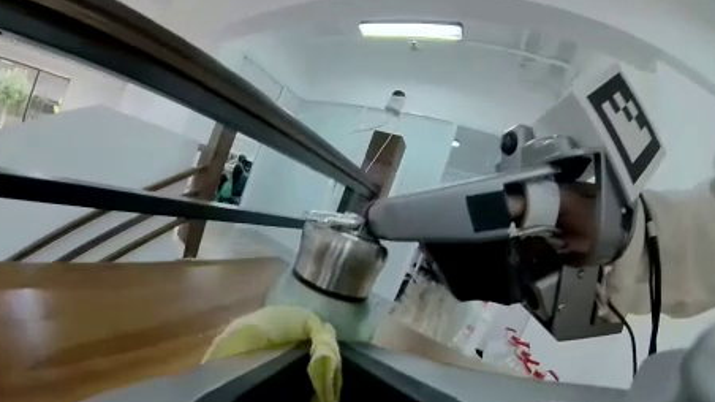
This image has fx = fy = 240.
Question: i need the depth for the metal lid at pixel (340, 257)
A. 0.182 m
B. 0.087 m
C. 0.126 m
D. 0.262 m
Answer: C. 0.126 m

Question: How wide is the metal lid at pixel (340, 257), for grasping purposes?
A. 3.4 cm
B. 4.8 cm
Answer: B. 4.8 cm

